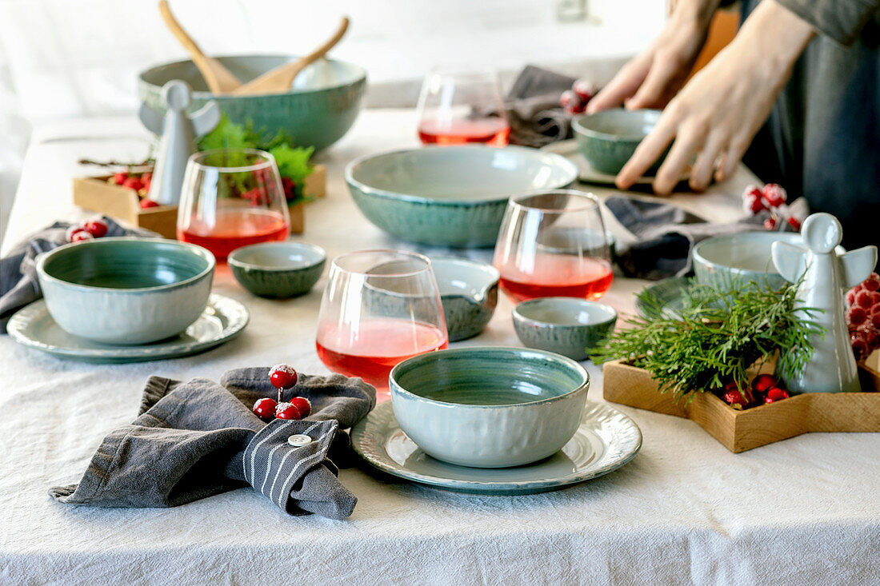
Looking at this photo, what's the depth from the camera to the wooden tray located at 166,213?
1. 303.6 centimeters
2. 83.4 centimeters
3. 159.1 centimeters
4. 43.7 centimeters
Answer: 3.
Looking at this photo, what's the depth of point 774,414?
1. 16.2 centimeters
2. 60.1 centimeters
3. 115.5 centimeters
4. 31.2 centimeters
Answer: 3.
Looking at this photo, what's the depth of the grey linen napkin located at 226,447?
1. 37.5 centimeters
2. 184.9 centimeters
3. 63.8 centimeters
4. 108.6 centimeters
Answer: 4.
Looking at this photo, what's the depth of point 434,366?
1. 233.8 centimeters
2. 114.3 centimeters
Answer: 2.
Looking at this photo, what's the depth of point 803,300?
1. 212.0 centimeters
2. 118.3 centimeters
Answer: 2.
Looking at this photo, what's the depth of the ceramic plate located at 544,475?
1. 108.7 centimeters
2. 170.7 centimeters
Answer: 1.
